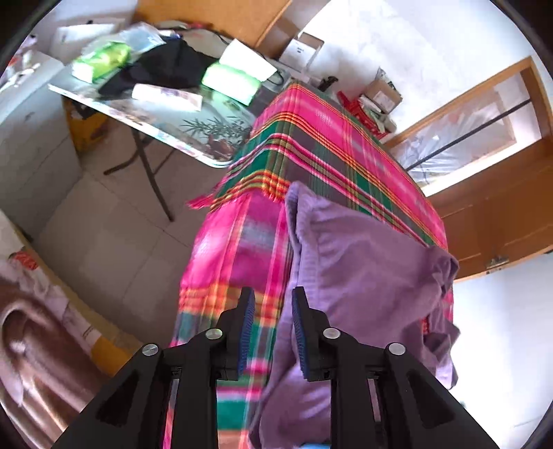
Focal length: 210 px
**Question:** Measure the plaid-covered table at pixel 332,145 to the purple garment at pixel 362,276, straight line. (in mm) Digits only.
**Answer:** 229

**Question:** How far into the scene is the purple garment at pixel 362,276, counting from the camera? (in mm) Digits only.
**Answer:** 253

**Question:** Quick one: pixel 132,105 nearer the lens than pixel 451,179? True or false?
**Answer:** true

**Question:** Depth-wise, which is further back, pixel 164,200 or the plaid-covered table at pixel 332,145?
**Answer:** pixel 164,200

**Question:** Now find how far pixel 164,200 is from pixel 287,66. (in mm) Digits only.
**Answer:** 1027

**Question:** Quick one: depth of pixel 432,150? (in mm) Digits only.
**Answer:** 1368

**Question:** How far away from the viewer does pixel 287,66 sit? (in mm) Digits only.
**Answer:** 961

